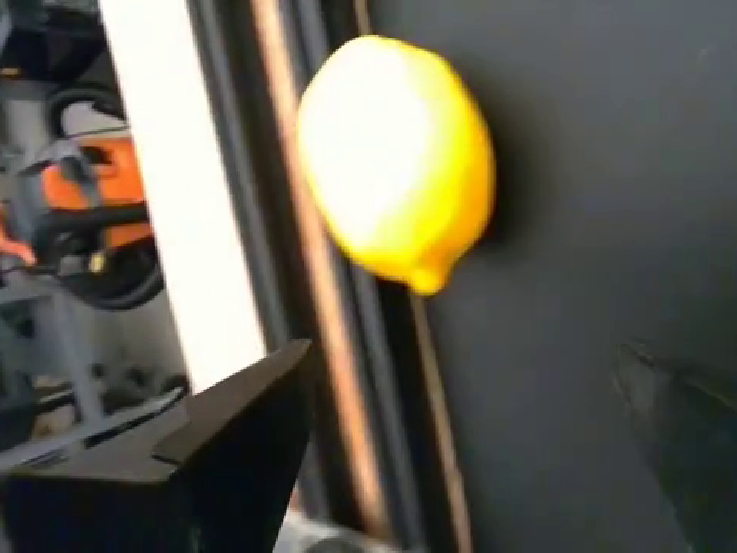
Using the camera on my hand, how far up or down is the lemon at (393,162) from where I point, in inches? Tell me briefly. You need 1.6 inches up.
I need the approach-axis distance from the fingertips to the lemon at (393,162). [inches] Tell me briefly. Estimated 0.9 inches.
Is the lemon at (393,162) to the gripper's left or to its right? Tell me briefly. My answer: left.
